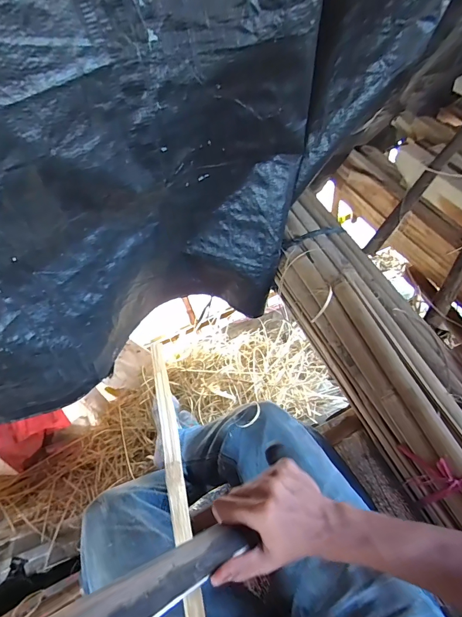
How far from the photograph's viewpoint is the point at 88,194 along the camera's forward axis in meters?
0.540

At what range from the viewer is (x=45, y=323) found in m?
0.605

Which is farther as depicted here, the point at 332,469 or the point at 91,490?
the point at 91,490

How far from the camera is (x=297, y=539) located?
0.327m

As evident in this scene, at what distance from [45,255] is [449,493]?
0.670 m

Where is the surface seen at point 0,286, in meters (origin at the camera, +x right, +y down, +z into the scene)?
(-0.330, -0.028, 0.536)

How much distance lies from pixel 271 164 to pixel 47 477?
1.037m

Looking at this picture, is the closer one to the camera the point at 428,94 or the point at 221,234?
the point at 221,234

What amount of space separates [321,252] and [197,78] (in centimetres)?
38.1

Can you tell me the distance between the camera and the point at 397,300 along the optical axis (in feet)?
2.241

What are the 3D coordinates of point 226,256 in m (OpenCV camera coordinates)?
(-0.009, -0.102, 0.770)

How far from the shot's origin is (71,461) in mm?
1057

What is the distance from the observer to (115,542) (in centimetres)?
47.9

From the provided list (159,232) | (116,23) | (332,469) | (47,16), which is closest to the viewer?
(47,16)

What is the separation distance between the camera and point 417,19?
500 millimetres

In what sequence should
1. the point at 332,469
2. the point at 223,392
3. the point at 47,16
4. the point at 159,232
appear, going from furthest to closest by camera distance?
the point at 223,392 > the point at 159,232 > the point at 332,469 > the point at 47,16

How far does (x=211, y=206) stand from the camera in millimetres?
714

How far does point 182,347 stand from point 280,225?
0.650 metres

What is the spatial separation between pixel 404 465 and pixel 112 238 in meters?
0.599

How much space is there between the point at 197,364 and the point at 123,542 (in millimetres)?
733

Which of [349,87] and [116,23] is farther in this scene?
[349,87]

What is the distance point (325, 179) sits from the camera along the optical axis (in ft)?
3.230

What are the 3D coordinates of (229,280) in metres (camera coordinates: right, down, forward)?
(-0.003, -0.056, 0.809)
